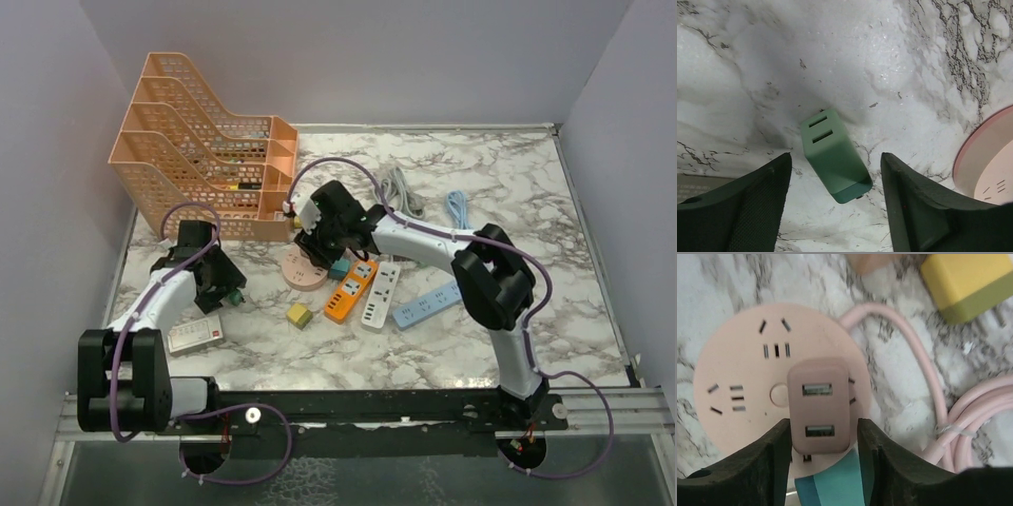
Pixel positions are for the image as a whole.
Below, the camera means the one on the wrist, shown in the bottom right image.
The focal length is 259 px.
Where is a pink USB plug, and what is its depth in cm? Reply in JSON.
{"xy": [817, 403], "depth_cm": 11.1}
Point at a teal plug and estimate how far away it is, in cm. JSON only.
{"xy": [836, 490], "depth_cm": 16.8}
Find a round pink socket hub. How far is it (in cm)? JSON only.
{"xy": [744, 371], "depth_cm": 15.2}
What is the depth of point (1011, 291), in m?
0.148
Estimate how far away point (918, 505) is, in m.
0.052
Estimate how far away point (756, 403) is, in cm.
15.5
